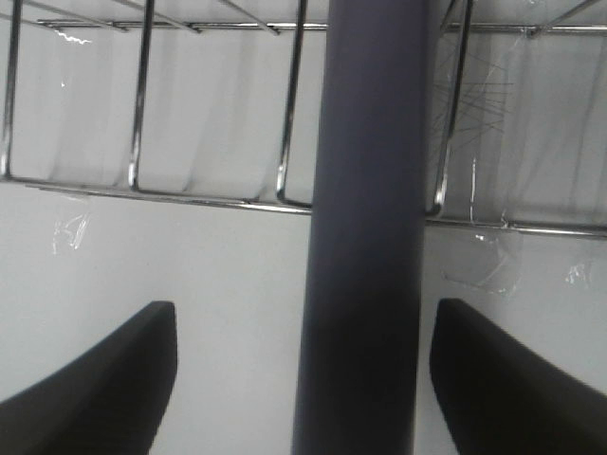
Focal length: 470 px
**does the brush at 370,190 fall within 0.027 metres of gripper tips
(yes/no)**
No

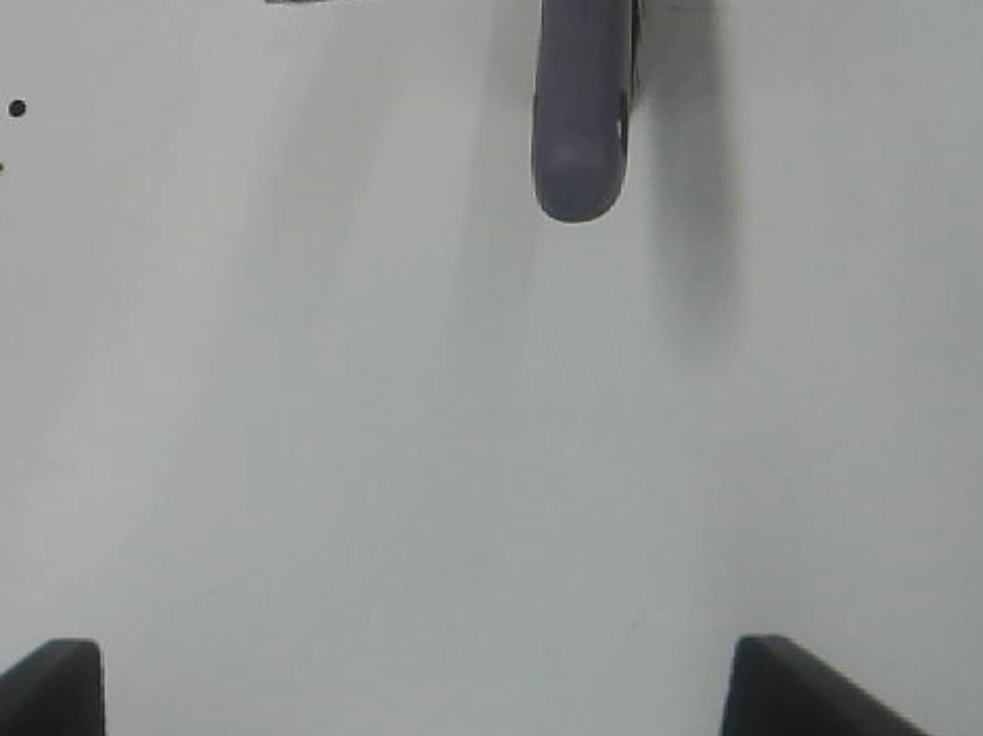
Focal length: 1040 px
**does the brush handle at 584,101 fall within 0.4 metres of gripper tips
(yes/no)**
Yes

